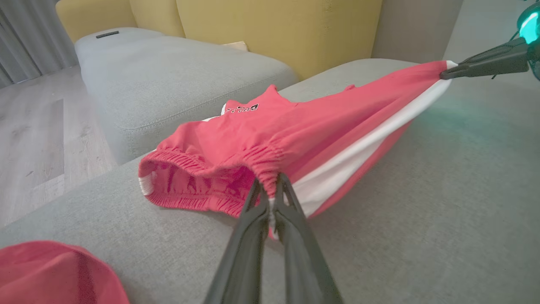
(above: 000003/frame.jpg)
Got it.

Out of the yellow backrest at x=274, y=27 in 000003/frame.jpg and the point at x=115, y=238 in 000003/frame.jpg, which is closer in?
The point at x=115, y=238 in 000003/frame.jpg

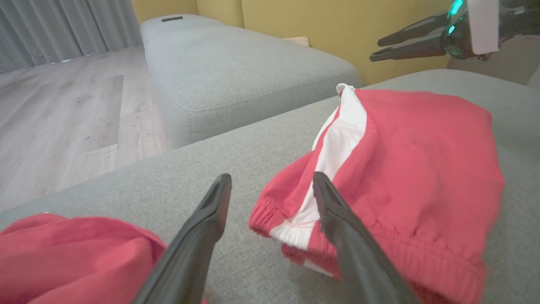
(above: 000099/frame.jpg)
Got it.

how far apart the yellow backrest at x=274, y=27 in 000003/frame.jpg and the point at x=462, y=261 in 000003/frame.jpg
78.8 cm

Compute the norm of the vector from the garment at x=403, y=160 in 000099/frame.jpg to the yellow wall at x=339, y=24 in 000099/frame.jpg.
70.5 cm

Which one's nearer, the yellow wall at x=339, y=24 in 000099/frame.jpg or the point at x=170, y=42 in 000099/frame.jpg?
The yellow wall at x=339, y=24 in 000099/frame.jpg

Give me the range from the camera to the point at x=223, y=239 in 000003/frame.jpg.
17.0 cm

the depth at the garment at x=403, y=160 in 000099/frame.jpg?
15.5 cm

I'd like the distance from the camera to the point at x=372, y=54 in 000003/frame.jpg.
81.6 cm

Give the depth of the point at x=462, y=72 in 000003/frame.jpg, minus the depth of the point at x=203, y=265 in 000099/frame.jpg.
17.4 cm

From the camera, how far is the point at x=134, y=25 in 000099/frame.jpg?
275.8 cm

